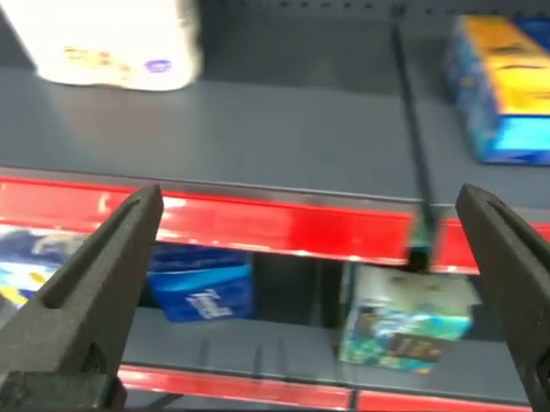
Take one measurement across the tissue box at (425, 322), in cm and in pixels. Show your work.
Real span ≈ 14.3 cm
Endpoints: (347, 313), (468, 327)
Span in the image = sqrt((468 - 347)^2 + (327 - 313)^2) = 122 px
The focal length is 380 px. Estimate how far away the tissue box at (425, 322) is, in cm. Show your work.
Distance = focal length * real span / span in the image = 380 * 14.3 / 122 = 44.5 cm
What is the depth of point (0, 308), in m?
0.683
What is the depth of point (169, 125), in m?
0.327
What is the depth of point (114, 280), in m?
0.090
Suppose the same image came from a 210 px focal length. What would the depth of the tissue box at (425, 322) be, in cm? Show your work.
Distance = focal length * real span / span in the image = 210 * 14.3 / 122 = 24.6 cm
